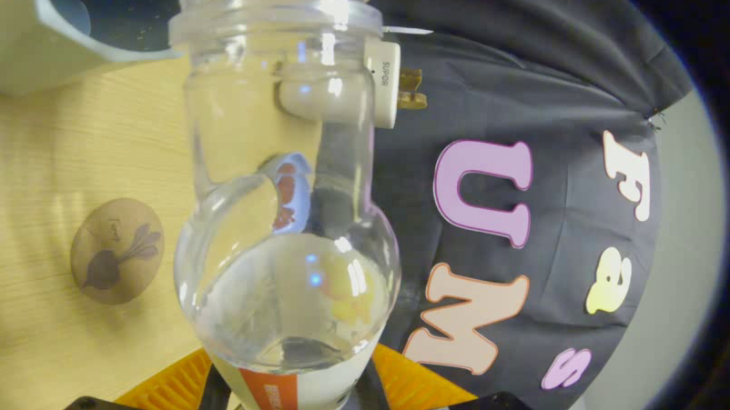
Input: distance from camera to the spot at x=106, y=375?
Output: Roughly 6.3 inches from the viewpoint.
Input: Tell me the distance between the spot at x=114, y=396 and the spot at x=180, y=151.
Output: Straight line: 12.7 inches.
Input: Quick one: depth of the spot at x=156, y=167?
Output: It's 8.9 inches away.
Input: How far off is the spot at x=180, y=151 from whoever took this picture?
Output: Around 10.1 inches.
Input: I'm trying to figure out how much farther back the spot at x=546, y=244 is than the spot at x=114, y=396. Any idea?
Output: 24.6 inches.
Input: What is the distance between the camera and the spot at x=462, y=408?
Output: Close to 2.7 inches.
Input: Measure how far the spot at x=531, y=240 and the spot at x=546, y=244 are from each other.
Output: Best guess: 2.5 inches.
